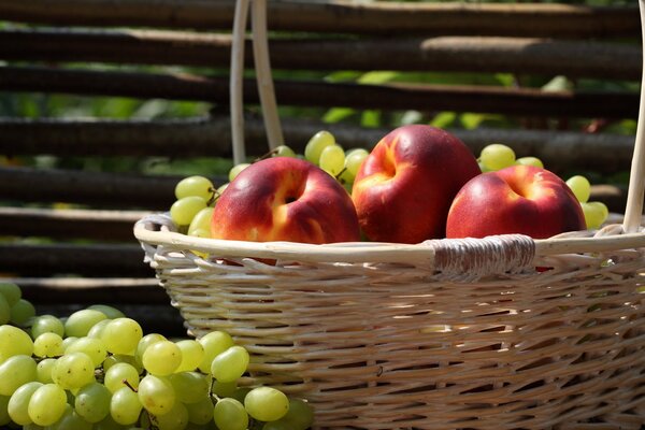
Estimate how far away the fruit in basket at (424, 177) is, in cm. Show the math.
Endpoints: (357, 174), (479, 174)
Real span ≈ 5.9 cm
Span in the image = 479 - 357 = 122 px
Focal length ≈ 3370 px
Distance from the camera = focal length * real span / span in the image = 3370 * 5.9 / 122 = 163.0 cm
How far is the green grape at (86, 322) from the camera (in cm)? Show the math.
Endpoints: (66, 336), (97, 310)
Real span ≈ 1.9 cm
Span in the image = sqrt((97 - 66)^2 + (336 - 310)^2) = 40 px
Distance from the camera = focal length * real span / span in the image = 3370 * 1.9 / 40 = 160.1 cm
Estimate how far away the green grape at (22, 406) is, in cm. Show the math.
Endpoints: (31, 381), (19, 425)
Real span ≈ 2.1 cm
Span in the image = sqrt((31 - 19)^2 + (425 - 381)^2) = 46 px
Distance from the camera = focal length * real span / span in the image = 3370 * 2.1 / 46 = 153.8 cm
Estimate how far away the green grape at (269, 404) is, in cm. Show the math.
Endpoints: (243, 404), (289, 404)
Real span ≈ 2.1 cm
Span in the image = 289 - 243 = 46 px
Distance from the camera = focal length * real span / span in the image = 3370 * 2.1 / 46 = 153.8 cm
